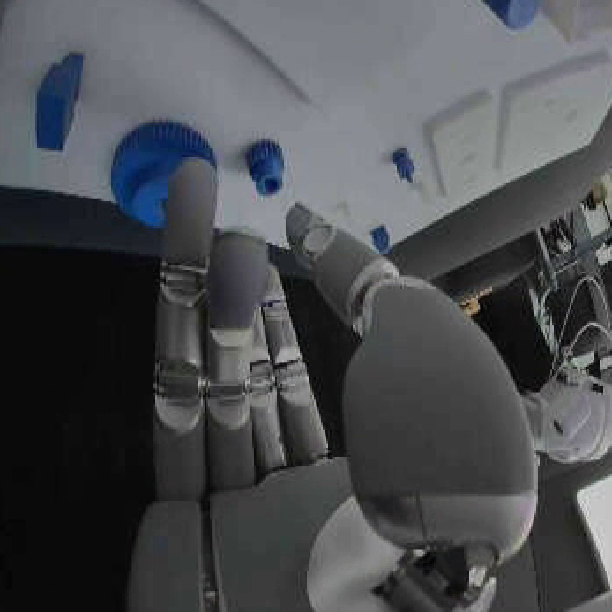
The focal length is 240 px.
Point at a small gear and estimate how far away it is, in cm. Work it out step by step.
Pixel: (265, 166)
Edge pixels: (258, 141), (276, 193)
Apparent span = √((276 − 258)² + (193 − 141)²) = 55 px
True span ≈ 2.7 cm
Depth = focal length × true span / apparent span = 240 × 2.7 / 55 = 11.8 cm
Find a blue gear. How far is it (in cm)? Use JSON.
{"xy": [157, 166], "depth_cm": 8.6}
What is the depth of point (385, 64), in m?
0.09
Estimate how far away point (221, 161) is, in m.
0.12
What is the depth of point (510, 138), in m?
0.15
